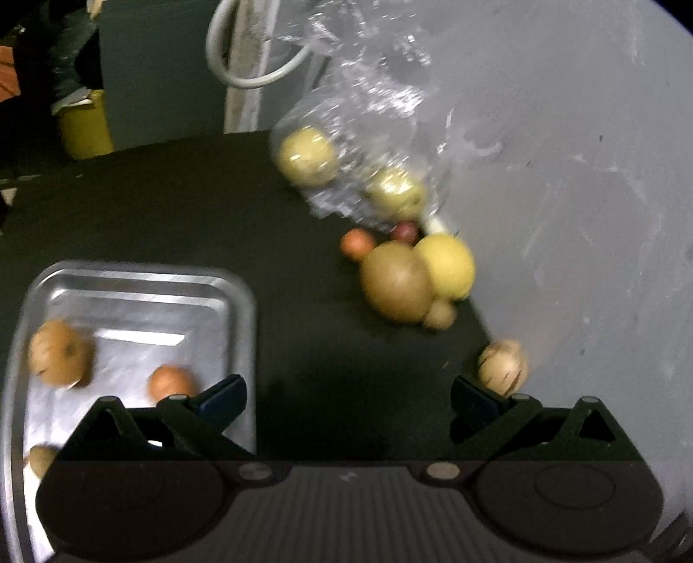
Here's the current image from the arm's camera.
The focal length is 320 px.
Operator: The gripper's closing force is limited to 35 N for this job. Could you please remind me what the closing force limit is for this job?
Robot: The closing force limit is 35 N.
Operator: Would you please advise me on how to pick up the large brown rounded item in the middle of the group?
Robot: Grip it gently around its sides
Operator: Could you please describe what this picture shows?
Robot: A black gripper is held over a dark surface with a metal tray and several round, fruit-like items, some of them in a clear plastic bag, beside a grey wall.
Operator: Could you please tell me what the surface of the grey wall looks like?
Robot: Scuffed, with pale scratches
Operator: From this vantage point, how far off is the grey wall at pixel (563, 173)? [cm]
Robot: 19
